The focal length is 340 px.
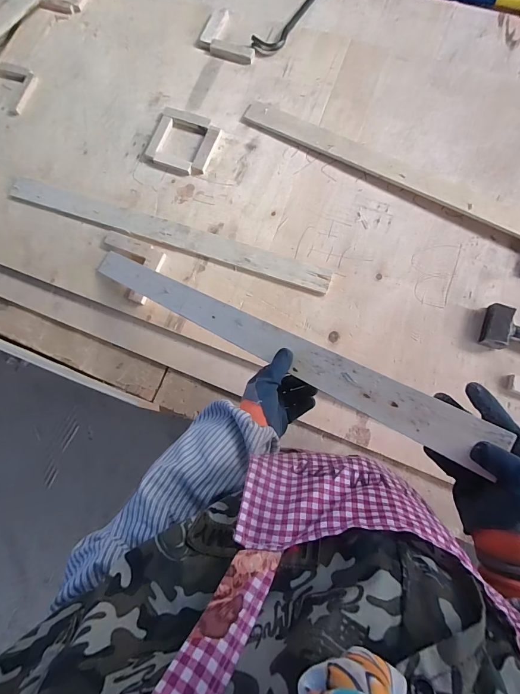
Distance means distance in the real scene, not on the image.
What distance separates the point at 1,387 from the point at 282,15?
1.562 meters

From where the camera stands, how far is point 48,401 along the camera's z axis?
1.331 meters

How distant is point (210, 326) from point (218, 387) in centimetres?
19.7

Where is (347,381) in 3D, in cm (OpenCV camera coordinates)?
(11.0, 4.0, 42.3)

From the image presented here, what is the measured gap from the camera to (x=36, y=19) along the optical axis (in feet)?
2.783

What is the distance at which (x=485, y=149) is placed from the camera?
0.704 m

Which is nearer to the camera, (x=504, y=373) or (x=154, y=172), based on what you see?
(x=504, y=373)

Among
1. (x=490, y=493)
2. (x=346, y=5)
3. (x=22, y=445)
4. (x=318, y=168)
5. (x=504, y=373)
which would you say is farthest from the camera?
(x=22, y=445)

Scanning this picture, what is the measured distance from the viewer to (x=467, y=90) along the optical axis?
0.719 m

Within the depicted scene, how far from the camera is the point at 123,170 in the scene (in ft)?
2.484

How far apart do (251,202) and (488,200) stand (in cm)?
49.5

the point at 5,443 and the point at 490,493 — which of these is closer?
the point at 490,493

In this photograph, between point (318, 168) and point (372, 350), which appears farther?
point (318, 168)

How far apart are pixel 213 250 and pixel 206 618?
627 mm

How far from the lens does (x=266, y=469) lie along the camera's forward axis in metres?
0.303

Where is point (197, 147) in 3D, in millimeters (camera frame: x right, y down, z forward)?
(-142, -457, 747)

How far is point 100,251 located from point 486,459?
761mm

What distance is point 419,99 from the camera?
727mm

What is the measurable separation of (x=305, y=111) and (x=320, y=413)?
0.677 m

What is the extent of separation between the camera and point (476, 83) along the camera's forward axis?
724 millimetres

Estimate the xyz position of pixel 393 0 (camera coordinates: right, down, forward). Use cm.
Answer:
(34.0, -88.2, 80.0)

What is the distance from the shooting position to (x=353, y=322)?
67.5 cm

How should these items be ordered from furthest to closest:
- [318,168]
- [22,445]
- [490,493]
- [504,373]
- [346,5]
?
[22,445] > [346,5] > [318,168] > [504,373] > [490,493]
